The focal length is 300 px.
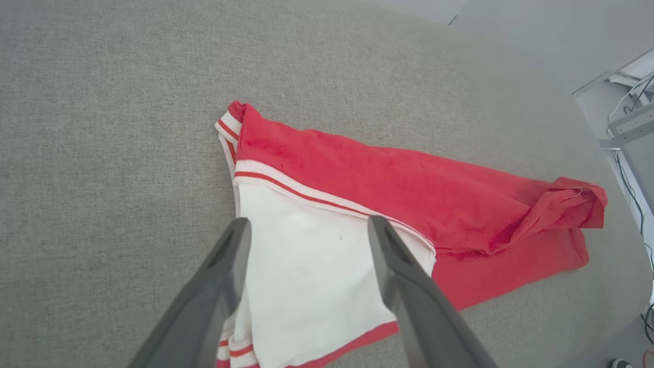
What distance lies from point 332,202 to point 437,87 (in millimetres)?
248

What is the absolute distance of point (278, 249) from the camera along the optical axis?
0.19m

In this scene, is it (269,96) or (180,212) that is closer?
(180,212)

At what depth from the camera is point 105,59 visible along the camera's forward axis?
22.2 centimetres

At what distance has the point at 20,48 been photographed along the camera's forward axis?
0.661 feet

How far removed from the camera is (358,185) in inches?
9.62

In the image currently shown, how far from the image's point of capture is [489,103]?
0.42 m

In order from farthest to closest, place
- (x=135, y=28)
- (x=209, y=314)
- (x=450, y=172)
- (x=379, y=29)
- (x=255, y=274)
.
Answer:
(x=379, y=29), (x=450, y=172), (x=135, y=28), (x=255, y=274), (x=209, y=314)

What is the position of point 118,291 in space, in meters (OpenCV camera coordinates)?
(-0.130, 0.067, 0.173)

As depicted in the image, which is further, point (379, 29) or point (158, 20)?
point (379, 29)

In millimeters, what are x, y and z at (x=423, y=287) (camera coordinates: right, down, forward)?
(24, 26, 74)

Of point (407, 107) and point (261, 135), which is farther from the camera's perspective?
point (407, 107)

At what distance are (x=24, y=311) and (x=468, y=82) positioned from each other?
1.646 ft

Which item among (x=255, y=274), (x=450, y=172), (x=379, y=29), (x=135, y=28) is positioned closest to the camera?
(x=255, y=274)

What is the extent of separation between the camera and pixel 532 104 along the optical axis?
47.5cm

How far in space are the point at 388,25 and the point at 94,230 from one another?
404mm

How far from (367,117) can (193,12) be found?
19.6 cm

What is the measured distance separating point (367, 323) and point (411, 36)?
0.38m

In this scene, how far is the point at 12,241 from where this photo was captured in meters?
0.16

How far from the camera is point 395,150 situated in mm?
293

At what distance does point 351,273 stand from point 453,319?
0.462 feet

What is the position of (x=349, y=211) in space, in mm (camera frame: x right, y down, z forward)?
(17, 20, 221)

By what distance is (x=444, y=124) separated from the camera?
35.3 centimetres
